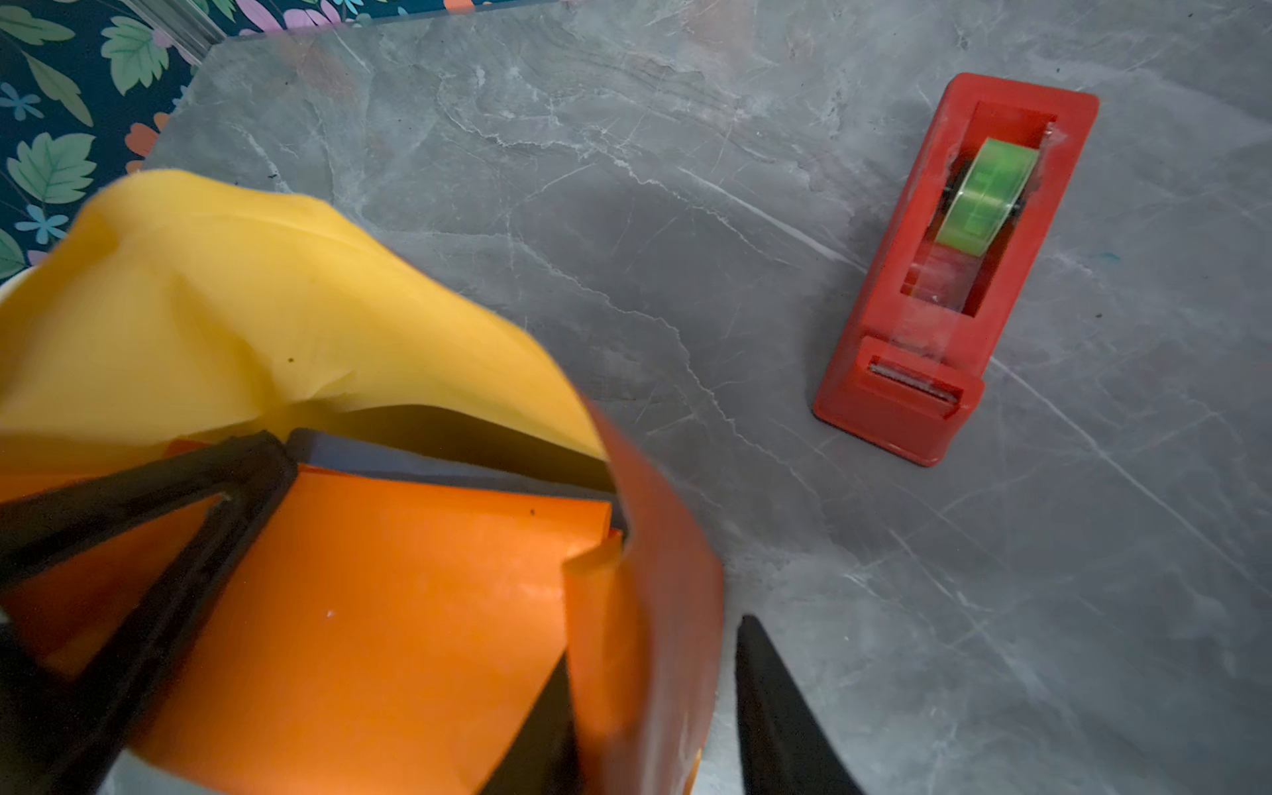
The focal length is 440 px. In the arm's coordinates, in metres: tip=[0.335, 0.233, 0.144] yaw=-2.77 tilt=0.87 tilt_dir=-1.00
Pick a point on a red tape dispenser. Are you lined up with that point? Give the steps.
Red tape dispenser: at (987, 183)
Spot straight below the gripper: (721, 609)
Error right in the picture ≈ 0.117 m
Error up in the picture ≈ 0.146 m
Picture right, in the arm's axes = (cos(yaw), sin(yaw)) = (cos(-2.77), sin(-2.77)) = (-0.932, -0.363)
Picture up, in the arm's axes = (-sin(yaw), cos(yaw)) = (0.363, -0.932)
Move = error right · picture right + error up · picture up = 0.117 · (-0.932, -0.363) + 0.146 · (0.363, -0.932) = (-0.056, -0.179) m
New position = tip + move = (0.335, 0.233) + (-0.056, -0.179) = (0.279, 0.054) m
Length of the move = √((-0.056)² + (-0.179)²) = 0.188 m
Lined up (within 0.02 m)? 0.188 ≥ 0.02, so no
